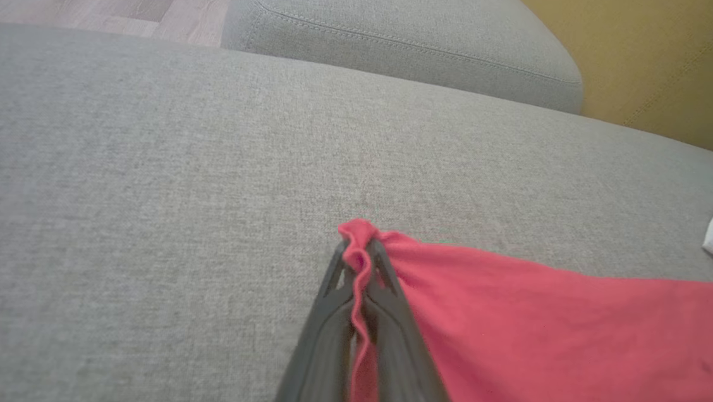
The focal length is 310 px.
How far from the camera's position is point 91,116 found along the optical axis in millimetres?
146

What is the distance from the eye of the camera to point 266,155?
152mm

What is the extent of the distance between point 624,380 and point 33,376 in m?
0.198

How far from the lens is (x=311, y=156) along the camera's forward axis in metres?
0.158

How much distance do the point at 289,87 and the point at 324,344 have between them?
0.174 meters

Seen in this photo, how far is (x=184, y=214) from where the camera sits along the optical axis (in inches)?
4.75

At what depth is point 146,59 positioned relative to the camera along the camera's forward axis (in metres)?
0.189

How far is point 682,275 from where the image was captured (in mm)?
162

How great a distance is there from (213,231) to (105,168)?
56 mm

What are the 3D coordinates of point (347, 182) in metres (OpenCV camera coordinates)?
(-0.004, -0.009, 0.151)

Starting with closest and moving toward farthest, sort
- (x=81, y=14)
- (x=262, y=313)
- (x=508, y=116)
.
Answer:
(x=262, y=313) → (x=508, y=116) → (x=81, y=14)

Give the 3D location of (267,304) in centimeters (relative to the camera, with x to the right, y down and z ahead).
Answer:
(-3.1, 3.6, 10.4)

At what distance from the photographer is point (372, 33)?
0.392 metres

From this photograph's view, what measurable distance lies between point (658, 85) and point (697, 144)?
0.170 m

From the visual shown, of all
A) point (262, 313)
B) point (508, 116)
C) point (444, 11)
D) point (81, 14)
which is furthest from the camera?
point (81, 14)

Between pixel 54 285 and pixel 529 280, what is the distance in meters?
0.177

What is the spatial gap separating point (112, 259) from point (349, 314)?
0.287 feet

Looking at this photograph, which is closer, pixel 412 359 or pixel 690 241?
pixel 412 359

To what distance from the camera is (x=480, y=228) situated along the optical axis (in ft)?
0.492

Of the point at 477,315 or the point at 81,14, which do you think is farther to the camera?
the point at 81,14

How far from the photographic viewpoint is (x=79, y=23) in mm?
821

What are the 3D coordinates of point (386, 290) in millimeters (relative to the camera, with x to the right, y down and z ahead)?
(8, 24, 82)

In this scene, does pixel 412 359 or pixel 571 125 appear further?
pixel 571 125
